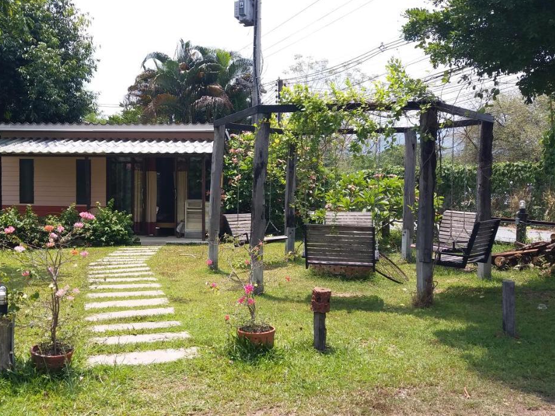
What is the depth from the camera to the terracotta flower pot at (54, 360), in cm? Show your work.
Opposite edges: (30, 356), (71, 361)
Physical size parallel to the image plane ≈ 31.8 cm
Size in pixels = √((71 - 30)² + (361 - 356)²) = 41 px
Focal length ≈ 520 px
Depth = focal length · physical size / size in pixels = 520 · 31.8 / 41 = 403.3 cm
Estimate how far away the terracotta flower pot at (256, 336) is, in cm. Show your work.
Opposite edges: (237, 336), (274, 336)
Physical size parallel to the image plane ≈ 32.3 cm
Size in pixels = 274 - 237 = 37 px
Depth = focal length · physical size / size in pixels = 520 · 32.3 / 37 = 453.9 cm
